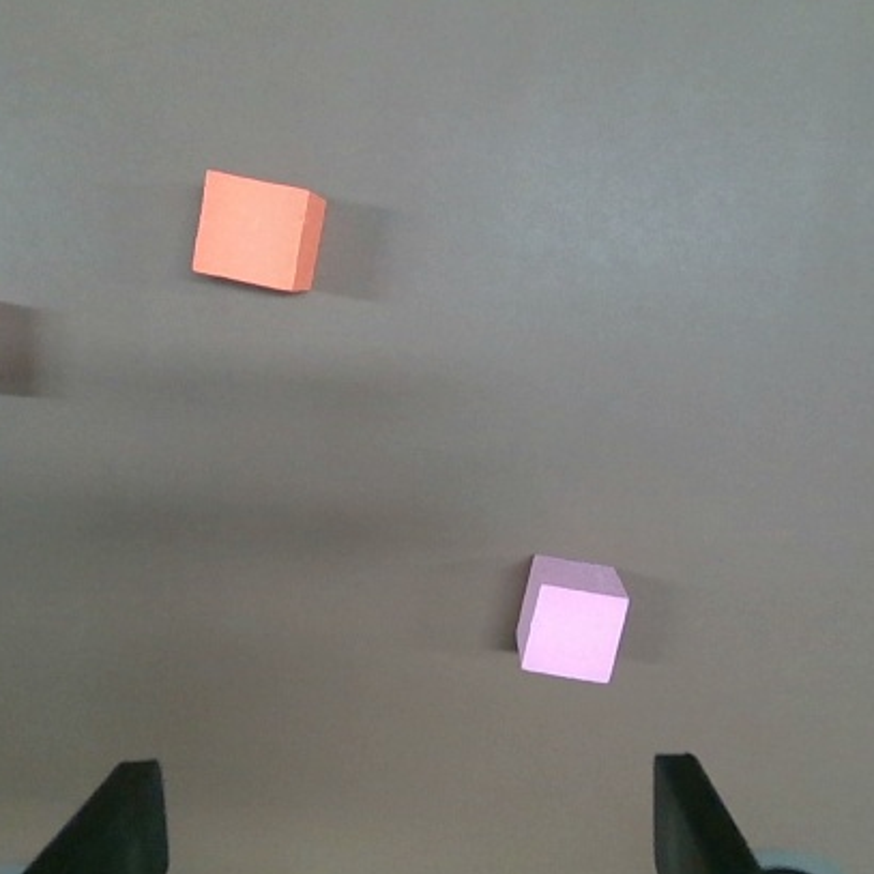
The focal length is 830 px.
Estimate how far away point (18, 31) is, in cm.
51.9
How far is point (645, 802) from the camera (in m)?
0.638
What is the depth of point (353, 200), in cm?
54.2
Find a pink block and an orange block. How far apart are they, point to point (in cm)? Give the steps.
Pink block: at (574, 621), depth ≈ 54.2 cm
Orange block: at (260, 230), depth ≈ 49.0 cm
Offset across the image ≈ 30.8 cm
Depth offset = 54.2 - 49.0 = 5.2 cm
Total distance = √(offset across the image² + depth offset²) = √(30.8² + 5.2²) = 31.2 cm
